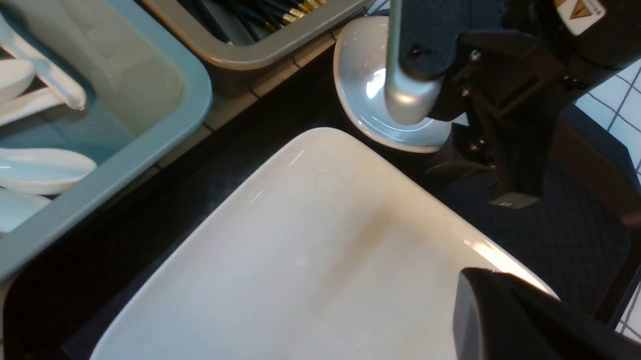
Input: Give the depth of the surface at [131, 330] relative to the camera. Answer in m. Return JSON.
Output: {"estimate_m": 0.253}
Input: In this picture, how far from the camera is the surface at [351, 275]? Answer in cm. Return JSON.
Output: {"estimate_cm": 30.2}
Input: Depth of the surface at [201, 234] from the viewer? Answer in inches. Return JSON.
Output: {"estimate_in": 11.0}
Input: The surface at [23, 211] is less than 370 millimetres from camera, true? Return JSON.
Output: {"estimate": true}
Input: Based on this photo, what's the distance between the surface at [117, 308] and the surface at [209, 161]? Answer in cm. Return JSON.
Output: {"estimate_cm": 10.9}
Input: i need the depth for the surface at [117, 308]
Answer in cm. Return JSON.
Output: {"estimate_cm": 26.4}
